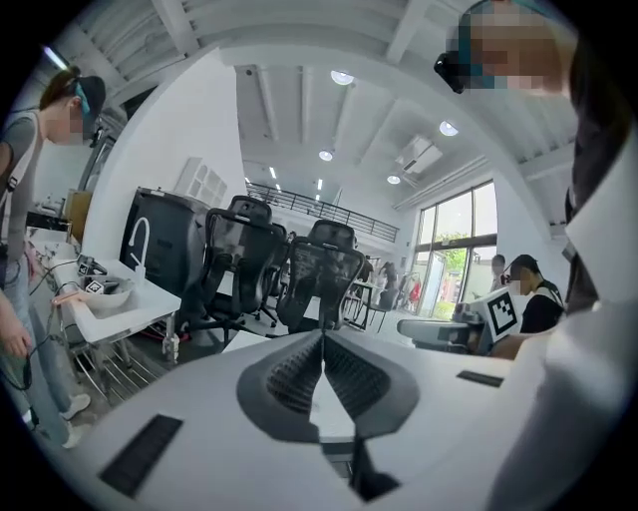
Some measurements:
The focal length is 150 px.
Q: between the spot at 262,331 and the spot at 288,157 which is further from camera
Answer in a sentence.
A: Comparing how far the spot at 262,331 and the spot at 288,157 are from the camera, the farther is the spot at 288,157.
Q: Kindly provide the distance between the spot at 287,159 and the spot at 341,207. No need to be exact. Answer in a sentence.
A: The spot at 287,159 and the spot at 341,207 sit about 3.1 m from each other.
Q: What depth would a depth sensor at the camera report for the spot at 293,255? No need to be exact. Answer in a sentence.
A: The scene depth at the spot at 293,255 is 1.0 m.
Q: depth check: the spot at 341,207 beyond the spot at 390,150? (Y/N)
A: Y
